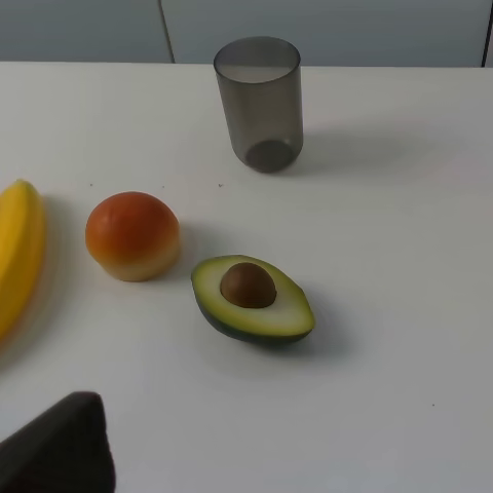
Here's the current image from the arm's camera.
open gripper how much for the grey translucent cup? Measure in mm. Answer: Around 66 millimetres.
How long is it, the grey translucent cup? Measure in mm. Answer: Around 115 millimetres.
